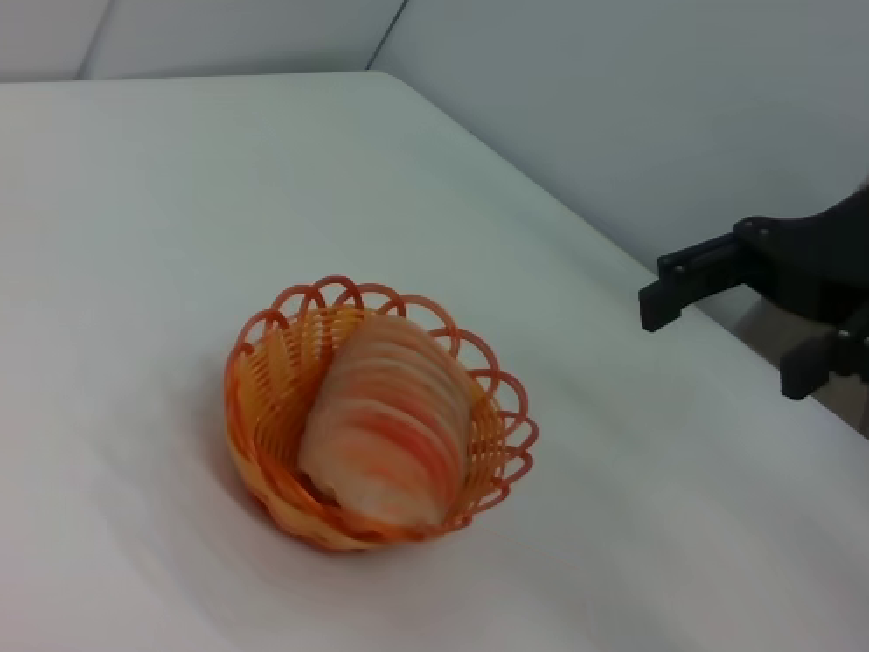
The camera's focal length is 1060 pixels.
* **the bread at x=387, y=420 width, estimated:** 7.1 centimetres
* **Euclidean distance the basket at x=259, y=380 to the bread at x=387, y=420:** 6.0 centimetres
